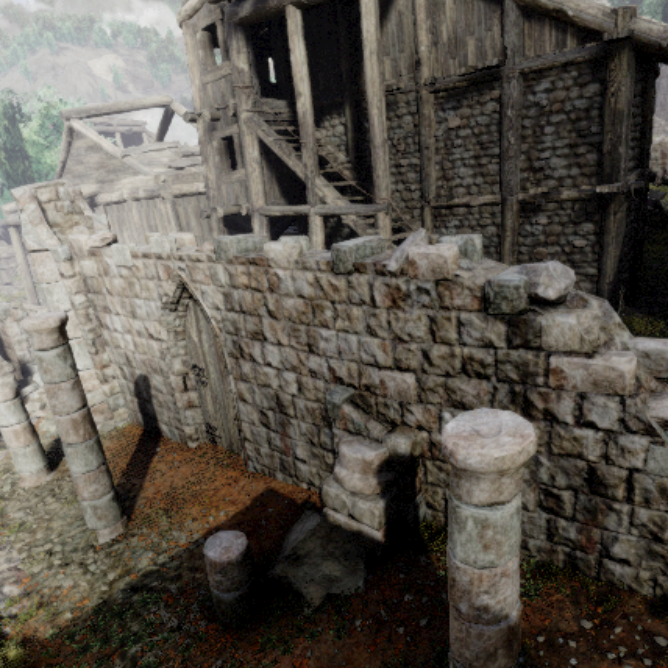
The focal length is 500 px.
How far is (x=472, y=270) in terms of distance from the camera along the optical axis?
19.0 feet

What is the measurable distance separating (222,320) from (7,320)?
10408mm

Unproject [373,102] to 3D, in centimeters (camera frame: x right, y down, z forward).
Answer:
(99, -546, 1279)

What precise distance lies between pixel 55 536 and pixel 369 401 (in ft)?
20.5

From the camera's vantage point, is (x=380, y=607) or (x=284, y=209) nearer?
(x=380, y=607)

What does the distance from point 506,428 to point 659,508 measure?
3138 mm

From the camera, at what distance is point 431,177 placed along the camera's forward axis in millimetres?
14605

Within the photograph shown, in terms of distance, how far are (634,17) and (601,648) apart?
12.1m

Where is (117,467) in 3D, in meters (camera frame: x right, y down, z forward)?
(-4.64, 2.93, 10.72)

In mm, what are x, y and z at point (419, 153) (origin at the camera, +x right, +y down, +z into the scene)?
(2439, -4983, 14790)

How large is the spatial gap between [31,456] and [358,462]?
7.83m

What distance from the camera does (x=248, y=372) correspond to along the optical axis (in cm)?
876

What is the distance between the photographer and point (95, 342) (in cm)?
1209

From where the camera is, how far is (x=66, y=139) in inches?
901

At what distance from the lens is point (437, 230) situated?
14.9 metres

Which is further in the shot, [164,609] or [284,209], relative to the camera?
[284,209]

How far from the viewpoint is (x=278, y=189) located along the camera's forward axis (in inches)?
659

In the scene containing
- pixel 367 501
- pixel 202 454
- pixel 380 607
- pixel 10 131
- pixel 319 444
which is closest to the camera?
pixel 380 607

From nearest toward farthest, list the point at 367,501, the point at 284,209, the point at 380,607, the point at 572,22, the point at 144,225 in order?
the point at 380,607
the point at 367,501
the point at 572,22
the point at 284,209
the point at 144,225

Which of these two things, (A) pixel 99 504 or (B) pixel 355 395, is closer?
(B) pixel 355 395

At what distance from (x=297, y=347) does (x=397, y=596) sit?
12.7 feet

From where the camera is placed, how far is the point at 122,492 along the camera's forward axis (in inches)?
383

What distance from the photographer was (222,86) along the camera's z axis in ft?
53.0
